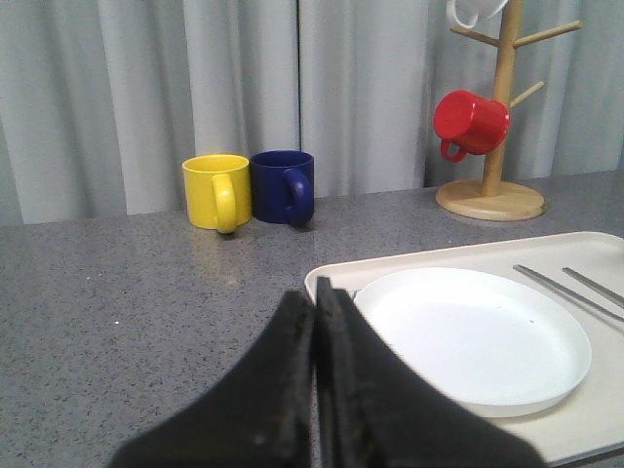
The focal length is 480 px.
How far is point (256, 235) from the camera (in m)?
0.614
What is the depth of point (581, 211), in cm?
67.3
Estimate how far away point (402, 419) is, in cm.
6.5
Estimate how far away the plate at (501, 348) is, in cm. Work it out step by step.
Physical size ≈ 18.2 cm
Edges: (386, 275), (569, 392)
Size in the image = √((569 − 386)² + (392 − 275)²) = 217 px
Distance from the camera = focal length × physical size / size in the image = 480 × 18.2 / 217 = 40.3 cm
